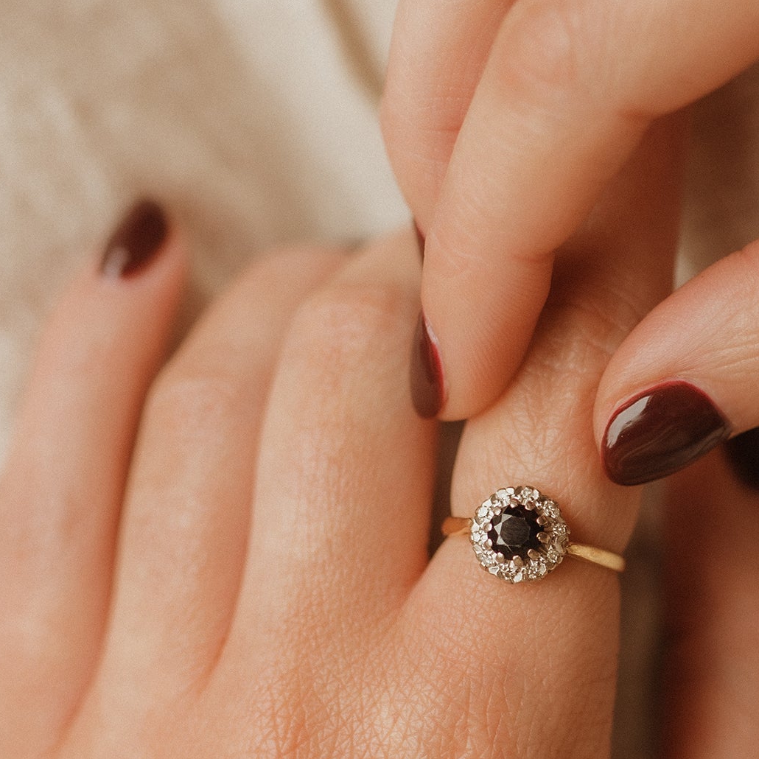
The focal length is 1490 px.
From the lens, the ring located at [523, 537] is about 6.0 inches away.
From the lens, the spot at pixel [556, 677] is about 6.2 inches away.
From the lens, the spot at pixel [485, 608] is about 6.2 inches away.
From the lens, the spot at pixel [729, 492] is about 7.5 inches away.
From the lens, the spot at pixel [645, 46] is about 5.2 inches away.
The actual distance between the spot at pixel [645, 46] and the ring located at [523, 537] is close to 1.9 inches.
